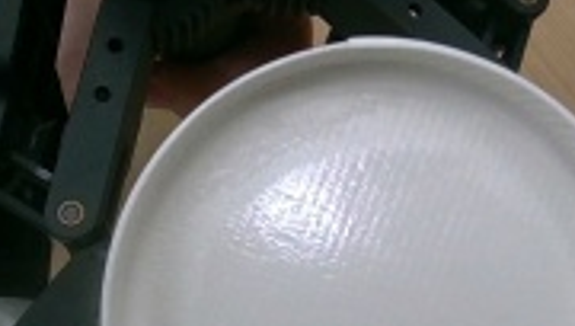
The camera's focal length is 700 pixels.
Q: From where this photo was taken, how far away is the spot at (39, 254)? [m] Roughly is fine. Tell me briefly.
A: 0.38m from the camera.
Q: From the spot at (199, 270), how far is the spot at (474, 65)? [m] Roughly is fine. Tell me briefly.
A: About 0.04m.
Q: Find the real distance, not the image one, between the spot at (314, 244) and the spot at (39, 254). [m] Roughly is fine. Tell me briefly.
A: Estimated: 0.34m.
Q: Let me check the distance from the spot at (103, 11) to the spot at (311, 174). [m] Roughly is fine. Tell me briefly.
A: About 0.08m, straight-line.
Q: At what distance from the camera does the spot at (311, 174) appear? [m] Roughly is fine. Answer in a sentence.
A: Its depth is about 0.08m.
